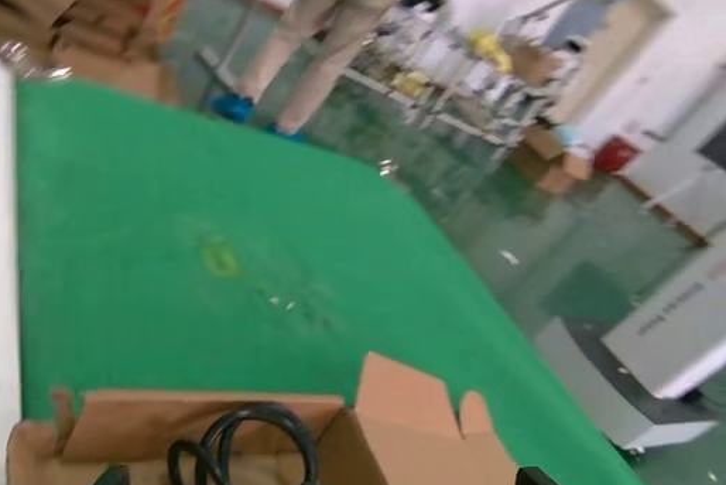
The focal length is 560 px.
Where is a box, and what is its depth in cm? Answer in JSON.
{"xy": [540, 159], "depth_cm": 505.5}
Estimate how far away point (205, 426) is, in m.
0.33
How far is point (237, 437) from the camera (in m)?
0.35
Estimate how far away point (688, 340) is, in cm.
195.3
